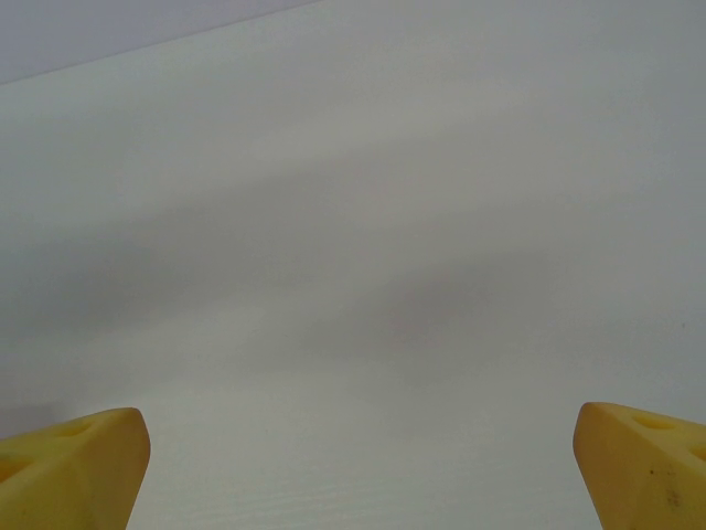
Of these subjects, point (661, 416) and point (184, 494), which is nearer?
point (661, 416)

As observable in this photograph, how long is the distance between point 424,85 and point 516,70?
3.03 inches

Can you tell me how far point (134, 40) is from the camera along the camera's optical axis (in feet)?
1.500

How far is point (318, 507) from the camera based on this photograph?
0.226 metres

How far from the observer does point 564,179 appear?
0.297 m

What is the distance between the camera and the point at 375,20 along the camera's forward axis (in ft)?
1.380

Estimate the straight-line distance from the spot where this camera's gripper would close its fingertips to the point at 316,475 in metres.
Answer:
0.162

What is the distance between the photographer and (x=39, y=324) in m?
0.312

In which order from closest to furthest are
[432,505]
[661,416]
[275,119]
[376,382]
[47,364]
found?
[661,416], [432,505], [376,382], [47,364], [275,119]

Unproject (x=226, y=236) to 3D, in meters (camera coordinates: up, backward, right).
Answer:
(0.021, -0.322, -0.096)

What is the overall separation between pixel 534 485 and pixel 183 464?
192mm

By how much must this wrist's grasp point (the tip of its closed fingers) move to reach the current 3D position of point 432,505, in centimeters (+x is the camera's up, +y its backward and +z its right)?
(-8.6, -12.3, 3.8)

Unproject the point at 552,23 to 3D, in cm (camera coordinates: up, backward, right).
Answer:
(21.2, -37.6, 17.4)

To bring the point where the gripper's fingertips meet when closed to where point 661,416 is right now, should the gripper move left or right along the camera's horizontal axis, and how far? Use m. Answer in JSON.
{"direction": "right", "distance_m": 0.059}

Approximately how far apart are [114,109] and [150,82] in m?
0.046

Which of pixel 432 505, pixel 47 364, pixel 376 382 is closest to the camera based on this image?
pixel 432 505

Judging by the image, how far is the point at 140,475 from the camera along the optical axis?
0.305 feet

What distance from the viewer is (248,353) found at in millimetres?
274

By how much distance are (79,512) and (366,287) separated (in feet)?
0.715

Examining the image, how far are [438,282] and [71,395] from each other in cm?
25.2

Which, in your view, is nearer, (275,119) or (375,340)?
(375,340)

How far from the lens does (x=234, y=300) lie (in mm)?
295

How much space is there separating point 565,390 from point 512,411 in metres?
0.031

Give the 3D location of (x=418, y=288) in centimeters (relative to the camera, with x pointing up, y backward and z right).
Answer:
(-1.6, -27.6, 4.1)

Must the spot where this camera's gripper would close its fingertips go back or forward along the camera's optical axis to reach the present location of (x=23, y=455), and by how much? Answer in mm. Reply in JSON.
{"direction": "back", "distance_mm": 22}

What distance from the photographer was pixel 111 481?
0.270 ft

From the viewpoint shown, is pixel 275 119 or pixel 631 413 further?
pixel 275 119
